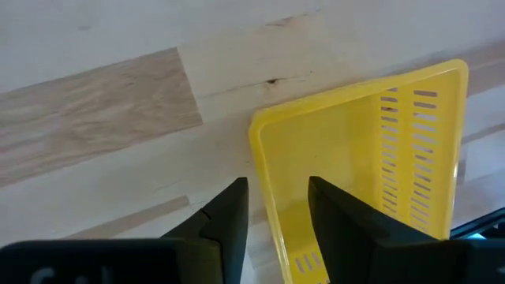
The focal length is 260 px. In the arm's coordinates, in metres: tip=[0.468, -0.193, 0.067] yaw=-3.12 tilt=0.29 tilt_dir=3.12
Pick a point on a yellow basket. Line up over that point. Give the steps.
Yellow basket: at (363, 150)
Where the gripper would land: (241, 139)
Offset right in the image ≈ 0.095 m
Offset up in the image ≈ -0.017 m
Image right, in the arm's axes = (cos(yaw), sin(yaw)) = (cos(-3.12), sin(-3.12)) = (-1.000, -0.022)
Image up, in the arm's axes = (-sin(yaw), cos(yaw)) = (0.022, -1.000)
Move = offset right × image right + offset up × image up = 0.095 × (-1.000, -0.022) + (-0.017) × (0.022, -1.000) = (-0.095, 0.015) m
Target = tip + move = (0.468, -0.193) + (-0.095, 0.015) = (0.373, -0.178) m
Distance to move = √((-0.095)² + 0.015²) = 0.096 m
Already lined up (within 0.02 m)? 0.096 ≥ 0.02, so no
